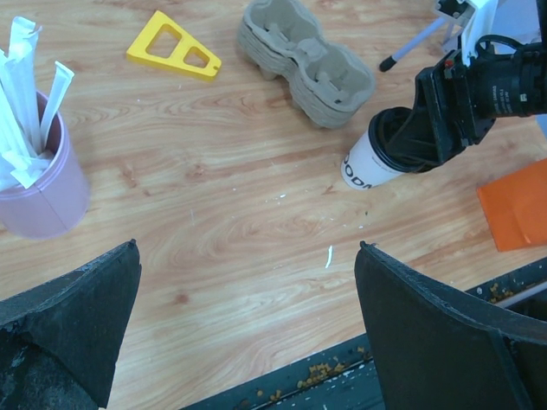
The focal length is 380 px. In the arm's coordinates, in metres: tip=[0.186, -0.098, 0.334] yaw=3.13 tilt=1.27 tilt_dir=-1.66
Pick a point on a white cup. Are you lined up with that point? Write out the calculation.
White cup: pixel (367, 172)
Where the gripper would land, going straight down: (182, 316)
Gap right in the image ≈ 0.231 m
Gap up in the image ≈ 0.190 m
Image right, in the arm's axes = (cos(yaw), sin(yaw)) = (cos(3.13), sin(3.13)) = (-1.000, 0.012)
Image up, in the arm's axes = (-sin(yaw), cos(yaw)) = (-0.012, -1.000)
Move = gap right * image right + gap up * image up = 0.231 * (-1.000, 0.012) + 0.190 * (-0.012, -1.000) = (-0.233, -0.187) m
New position = tip + move = (0.186, -0.098) + (-0.233, -0.187) = (-0.047, -0.285) m
Length of the move = sqrt((-0.233)^2 + (-0.187)^2) = 0.299 m
Lined up (within 0.02 m)? 0.299 >= 0.02, so no
